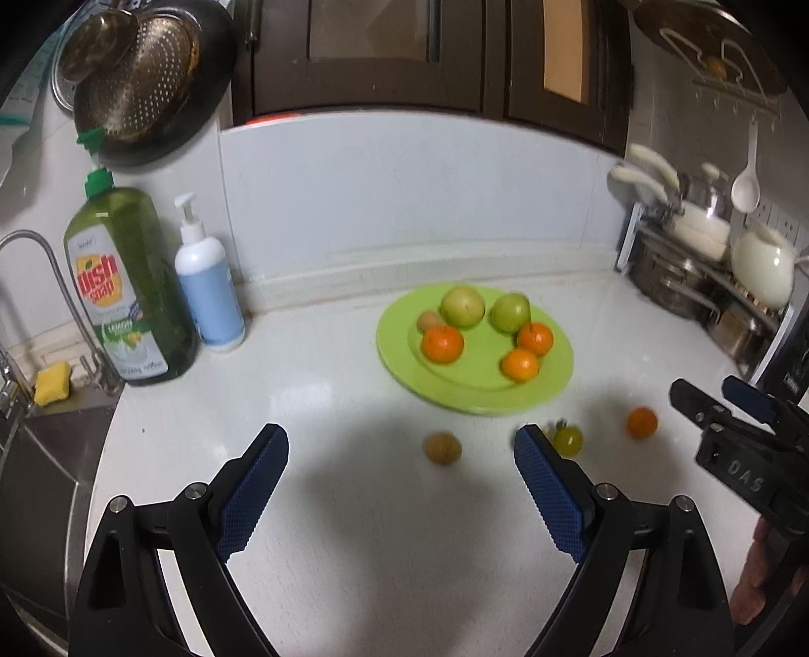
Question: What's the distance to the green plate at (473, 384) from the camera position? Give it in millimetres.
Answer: Approximately 295 millimetres

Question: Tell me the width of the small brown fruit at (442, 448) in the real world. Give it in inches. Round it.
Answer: Approximately 1 inch

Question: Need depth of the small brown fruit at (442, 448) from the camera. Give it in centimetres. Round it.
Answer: Approximately 22 centimetres

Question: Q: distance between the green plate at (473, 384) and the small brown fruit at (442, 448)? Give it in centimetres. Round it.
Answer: Approximately 9 centimetres

